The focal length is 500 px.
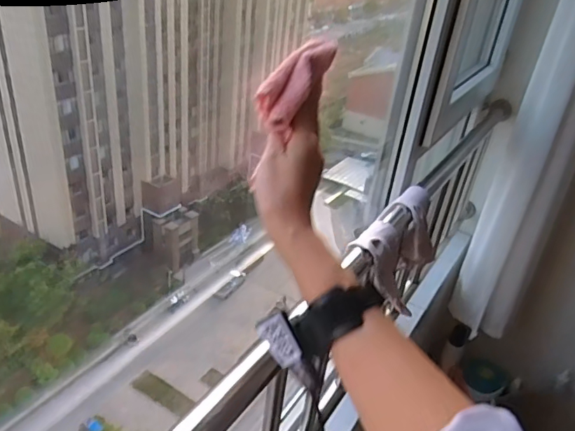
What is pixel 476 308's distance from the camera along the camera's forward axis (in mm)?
1422

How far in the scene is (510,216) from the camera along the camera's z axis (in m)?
1.294

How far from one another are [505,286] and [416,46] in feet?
2.677

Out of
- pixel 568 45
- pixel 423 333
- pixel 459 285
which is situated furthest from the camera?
pixel 423 333

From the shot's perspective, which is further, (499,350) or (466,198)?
(499,350)

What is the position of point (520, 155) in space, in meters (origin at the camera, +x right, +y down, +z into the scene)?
(0.578, -0.148, 1.240)

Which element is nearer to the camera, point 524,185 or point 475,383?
point 524,185

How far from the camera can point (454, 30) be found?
0.833 metres

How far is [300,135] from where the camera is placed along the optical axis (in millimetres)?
447

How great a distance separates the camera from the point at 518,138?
1233 millimetres

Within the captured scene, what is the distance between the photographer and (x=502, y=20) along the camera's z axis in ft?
4.125

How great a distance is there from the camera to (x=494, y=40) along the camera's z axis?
1.279 m

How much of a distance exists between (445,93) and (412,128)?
0.084 metres

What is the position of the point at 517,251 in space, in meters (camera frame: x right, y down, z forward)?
(0.607, 0.095, 1.322)

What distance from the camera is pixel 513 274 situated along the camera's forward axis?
53.17 inches

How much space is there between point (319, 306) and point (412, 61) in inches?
22.31

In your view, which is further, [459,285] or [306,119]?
[459,285]

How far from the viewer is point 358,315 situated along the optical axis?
1.271 feet

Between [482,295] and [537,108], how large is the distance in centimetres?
53.0

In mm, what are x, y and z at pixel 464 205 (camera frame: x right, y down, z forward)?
(561, -32, 1585)

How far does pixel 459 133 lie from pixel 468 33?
0.321 meters

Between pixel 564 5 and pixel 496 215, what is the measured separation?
520 mm

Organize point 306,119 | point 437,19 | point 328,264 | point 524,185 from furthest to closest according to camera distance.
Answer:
point 524,185 > point 437,19 > point 306,119 > point 328,264
